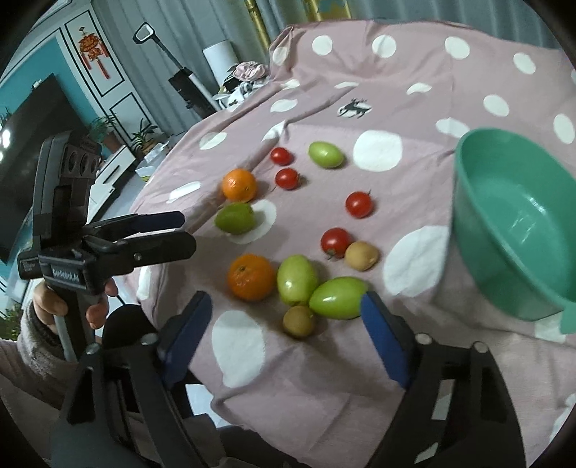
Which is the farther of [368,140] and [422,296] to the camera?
[368,140]

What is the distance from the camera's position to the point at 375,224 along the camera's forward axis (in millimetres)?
212

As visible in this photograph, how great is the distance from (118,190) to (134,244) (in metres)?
2.212

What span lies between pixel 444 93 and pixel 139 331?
71.7 centimetres

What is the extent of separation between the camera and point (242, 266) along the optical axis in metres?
0.185

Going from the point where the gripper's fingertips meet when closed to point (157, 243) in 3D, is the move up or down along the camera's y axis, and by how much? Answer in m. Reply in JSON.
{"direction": "up", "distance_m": 0.032}

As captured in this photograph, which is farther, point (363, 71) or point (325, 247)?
point (363, 71)

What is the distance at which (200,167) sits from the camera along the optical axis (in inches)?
16.00

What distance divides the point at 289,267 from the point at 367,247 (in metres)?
0.069

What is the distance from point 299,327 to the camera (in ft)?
0.509

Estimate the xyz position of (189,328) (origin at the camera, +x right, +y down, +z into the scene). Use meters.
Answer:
(-0.041, 0.038, 0.079)

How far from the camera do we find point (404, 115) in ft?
1.067

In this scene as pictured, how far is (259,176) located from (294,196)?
7.6 cm

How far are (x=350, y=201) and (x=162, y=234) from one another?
0.176 m

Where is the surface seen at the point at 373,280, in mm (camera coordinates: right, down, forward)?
(72, 38, 176)

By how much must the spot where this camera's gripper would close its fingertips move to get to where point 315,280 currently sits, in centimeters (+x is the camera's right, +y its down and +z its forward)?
(1.9, 0.0, 4.4)

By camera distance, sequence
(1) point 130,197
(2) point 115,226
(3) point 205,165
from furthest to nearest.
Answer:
(1) point 130,197 > (3) point 205,165 > (2) point 115,226

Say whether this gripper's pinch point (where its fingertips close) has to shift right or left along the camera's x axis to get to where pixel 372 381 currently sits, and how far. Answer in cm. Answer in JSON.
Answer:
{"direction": "right", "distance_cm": 5.1}

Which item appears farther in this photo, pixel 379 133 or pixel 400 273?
pixel 379 133

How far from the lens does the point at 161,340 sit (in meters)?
0.065

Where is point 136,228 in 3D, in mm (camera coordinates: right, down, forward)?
(-151, -7, 180)

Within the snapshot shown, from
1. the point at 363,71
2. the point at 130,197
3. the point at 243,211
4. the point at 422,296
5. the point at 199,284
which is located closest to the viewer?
the point at 422,296

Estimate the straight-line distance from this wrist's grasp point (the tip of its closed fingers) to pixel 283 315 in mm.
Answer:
63

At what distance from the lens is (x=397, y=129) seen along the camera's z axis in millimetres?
302

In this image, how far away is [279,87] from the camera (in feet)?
1.826

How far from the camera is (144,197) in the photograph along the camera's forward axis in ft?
1.340

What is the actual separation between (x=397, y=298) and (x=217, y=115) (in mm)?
604
